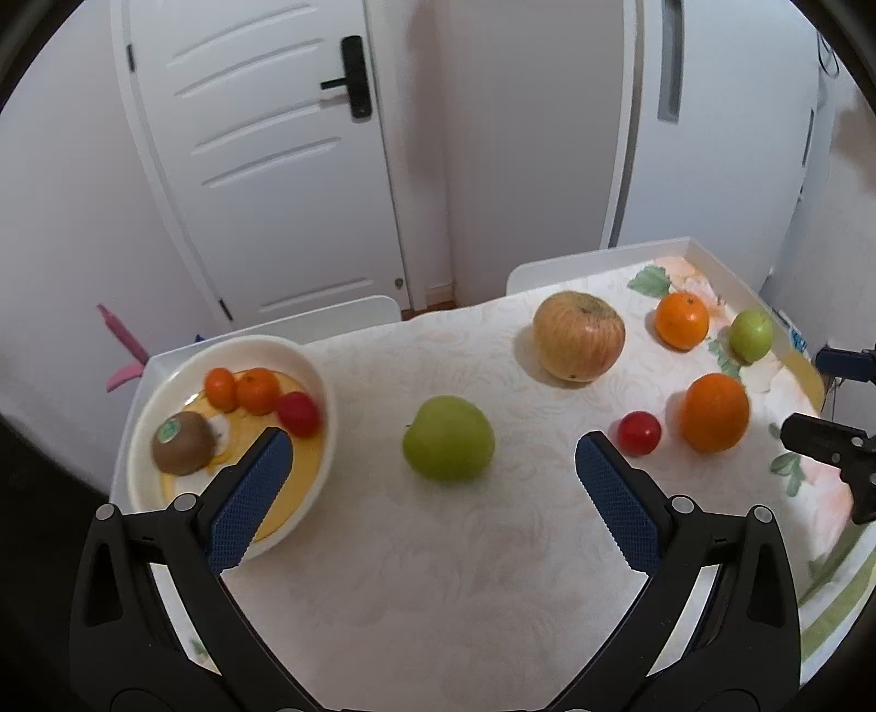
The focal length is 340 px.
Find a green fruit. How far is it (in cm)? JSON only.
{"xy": [448, 443], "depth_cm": 18.1}
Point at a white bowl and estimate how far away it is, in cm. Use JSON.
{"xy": [245, 352], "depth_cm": 26.4}
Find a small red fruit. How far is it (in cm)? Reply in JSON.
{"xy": [296, 409], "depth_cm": 22.2}
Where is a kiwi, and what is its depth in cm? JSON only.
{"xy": [184, 441], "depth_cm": 19.1}
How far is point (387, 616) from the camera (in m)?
0.147
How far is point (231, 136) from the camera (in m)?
0.757
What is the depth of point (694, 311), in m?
0.238
